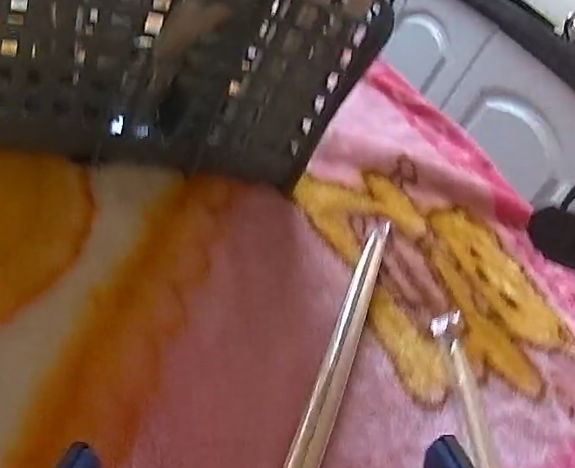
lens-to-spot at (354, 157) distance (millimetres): 372
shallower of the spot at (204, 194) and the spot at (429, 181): spot at (204, 194)
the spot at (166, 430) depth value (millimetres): 154
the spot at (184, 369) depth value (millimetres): 175
